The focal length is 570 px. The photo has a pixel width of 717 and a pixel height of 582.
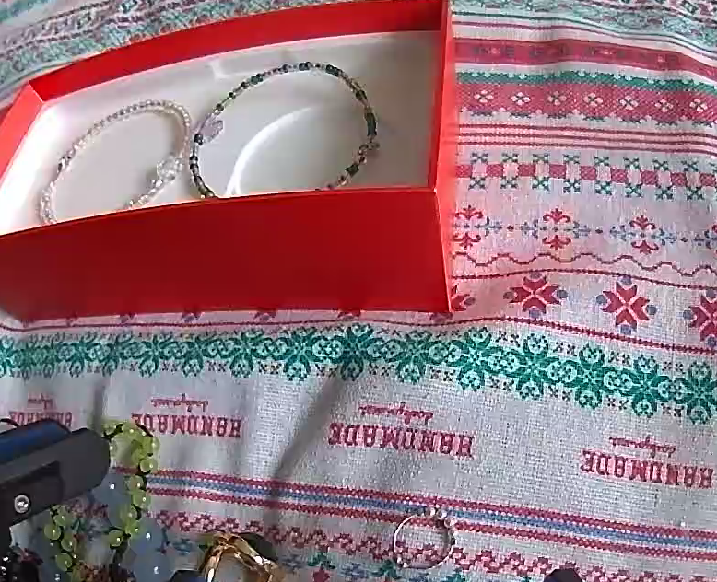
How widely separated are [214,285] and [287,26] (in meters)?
0.100

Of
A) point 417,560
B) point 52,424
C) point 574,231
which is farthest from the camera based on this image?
point 574,231

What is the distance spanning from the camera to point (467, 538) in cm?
14.1

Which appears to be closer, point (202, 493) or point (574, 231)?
point (202, 493)

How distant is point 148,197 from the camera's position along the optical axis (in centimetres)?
18.2

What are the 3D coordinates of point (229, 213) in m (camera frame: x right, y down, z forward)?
(-0.033, -0.021, 0.144)

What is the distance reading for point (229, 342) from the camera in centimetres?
17.8

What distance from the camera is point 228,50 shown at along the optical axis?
0.670ft

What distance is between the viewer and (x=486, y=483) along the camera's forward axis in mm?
145

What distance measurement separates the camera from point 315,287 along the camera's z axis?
0.568 feet

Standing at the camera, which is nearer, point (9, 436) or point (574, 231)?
point (9, 436)

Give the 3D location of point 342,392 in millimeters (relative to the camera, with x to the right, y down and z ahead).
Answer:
(-5, 30, 164)

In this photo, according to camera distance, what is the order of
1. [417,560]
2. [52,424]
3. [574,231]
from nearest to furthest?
[417,560]
[52,424]
[574,231]

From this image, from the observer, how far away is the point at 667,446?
0.141 meters

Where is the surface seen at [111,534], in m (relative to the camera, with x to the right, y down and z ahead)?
(-0.082, 0.075, 0.159)

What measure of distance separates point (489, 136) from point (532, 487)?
136 mm

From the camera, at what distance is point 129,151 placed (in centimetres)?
19.8

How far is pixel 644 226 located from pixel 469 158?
6.9 cm

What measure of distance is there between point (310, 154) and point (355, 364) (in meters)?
0.068

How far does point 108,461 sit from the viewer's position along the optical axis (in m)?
0.162

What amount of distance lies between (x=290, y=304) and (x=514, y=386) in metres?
0.075

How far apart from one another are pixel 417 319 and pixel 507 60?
132 mm

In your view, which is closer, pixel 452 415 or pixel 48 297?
pixel 452 415
